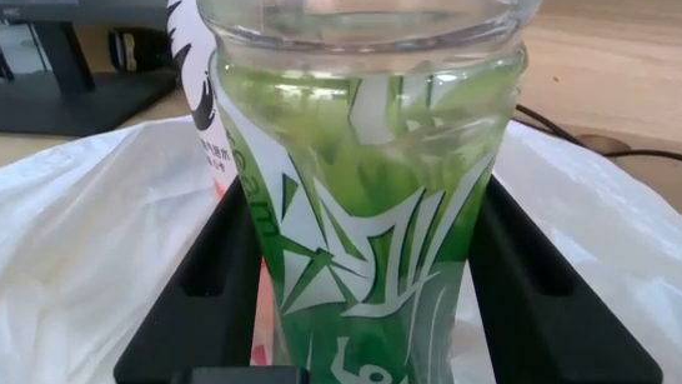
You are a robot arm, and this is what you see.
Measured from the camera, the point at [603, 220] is 17 centimetres away.
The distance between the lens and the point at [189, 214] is 23 centimetres.
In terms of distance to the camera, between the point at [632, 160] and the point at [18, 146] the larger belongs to the point at [18, 146].
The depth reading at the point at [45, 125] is 42 centimetres.
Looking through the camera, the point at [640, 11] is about 33 centimetres away.
